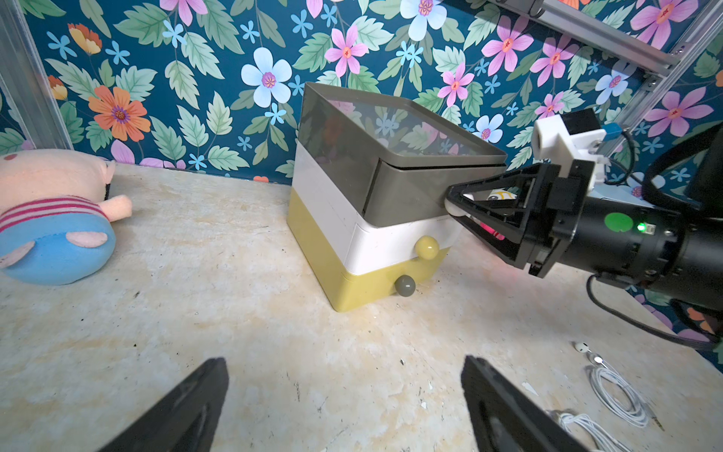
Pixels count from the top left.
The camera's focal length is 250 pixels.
### To line the yellow knob at x=425, y=247 up vertically with the pig plush at x=58, y=214 in the picture, must the yellow knob at x=425, y=247 slide to the right? Return JSON.
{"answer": "no"}

### If I rotate the picture 90 degrees clockwise, is the gripper below or above the pig plush at x=58, y=214? Return JSON.
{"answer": "below"}

### Suppose the gripper grabbed at its current spot and missed the yellow knob at x=425, y=247; from the camera's view, was the miss to the right or left of the yellow knob at x=425, y=247? Return JSON.
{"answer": "left"}

